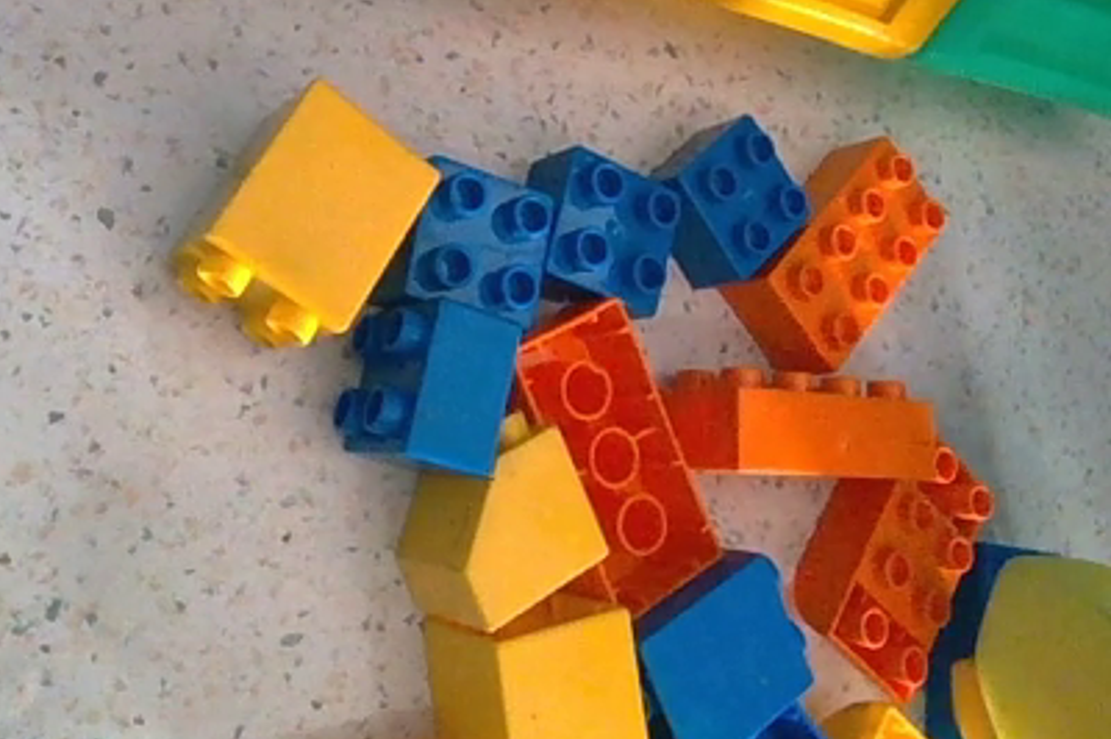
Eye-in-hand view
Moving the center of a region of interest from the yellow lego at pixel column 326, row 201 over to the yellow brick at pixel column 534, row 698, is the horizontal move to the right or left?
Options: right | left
right

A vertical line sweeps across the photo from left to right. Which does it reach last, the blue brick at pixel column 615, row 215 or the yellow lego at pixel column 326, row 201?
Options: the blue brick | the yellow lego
the blue brick

